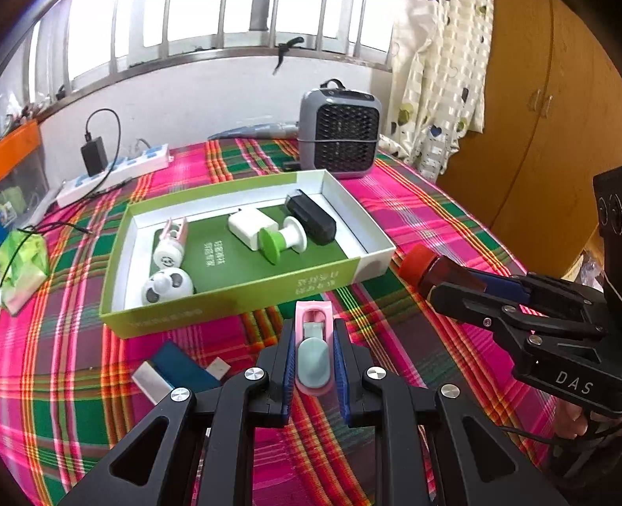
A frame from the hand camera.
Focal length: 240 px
the surface at (112, 274)/the pink clip at pixel (176, 230) farther from lens = The pink clip at pixel (176, 230).
depth at the surface at (182, 378) = 5 inches.
camera depth of the surface at (251, 217) = 9 inches.
the surface at (359, 469) z distance from camera = 4 inches.
the surface at (252, 397) distance from viewpoint = 3 inches.
depth of the surface at (205, 325) = 6 inches.
Euclidean distance the pink clip at pixel (176, 230) to the surface at (359, 469) = 10 inches.
the surface at (112, 274)–the surface at (252, 397) distance = 7 inches.
